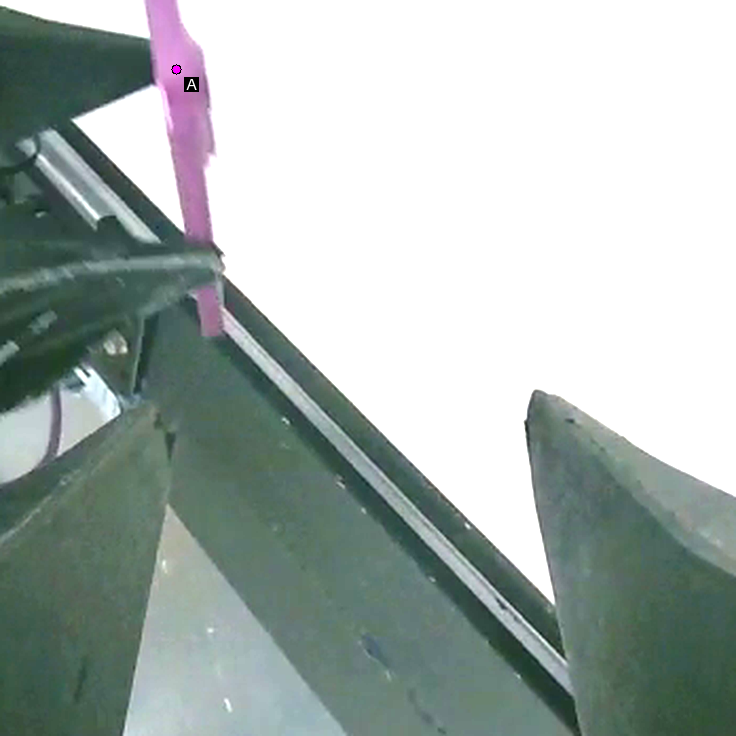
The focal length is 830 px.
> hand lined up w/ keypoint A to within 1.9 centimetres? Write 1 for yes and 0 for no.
0
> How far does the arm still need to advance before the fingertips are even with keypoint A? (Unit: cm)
About 6.8 centimetres along the axis.
